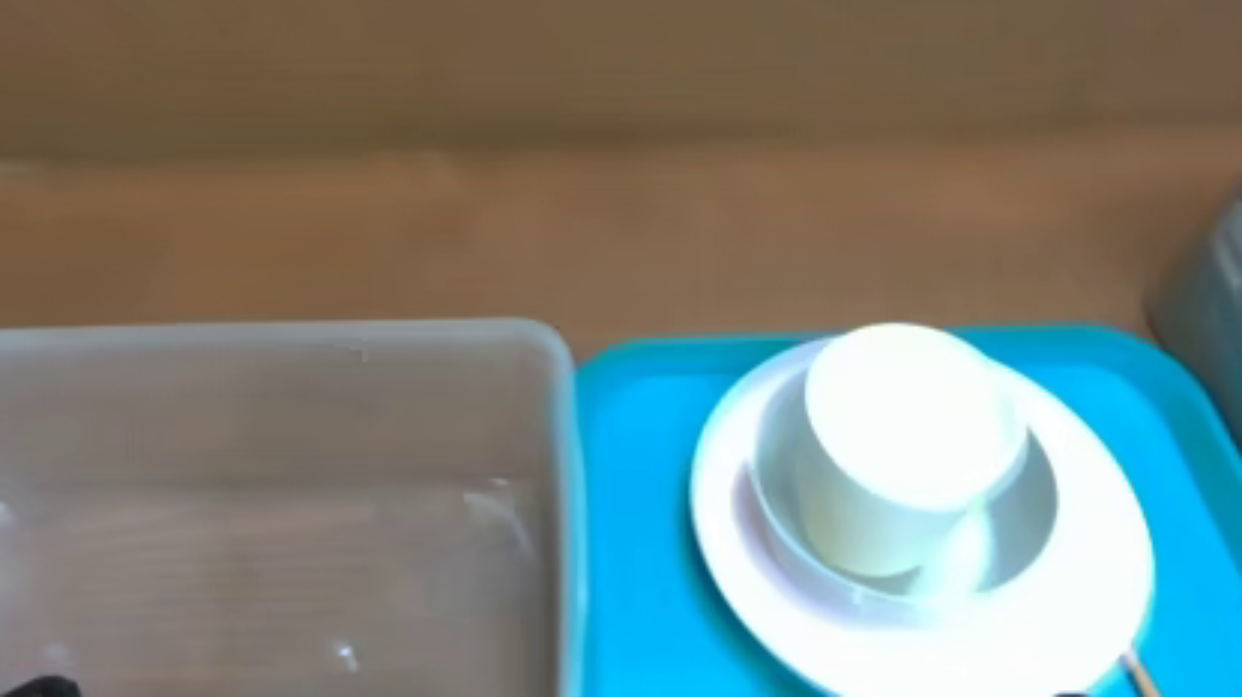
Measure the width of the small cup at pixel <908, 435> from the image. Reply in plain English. About 9.7 centimeters, judging by the image.
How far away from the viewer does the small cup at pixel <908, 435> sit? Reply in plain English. 34.5 centimeters.
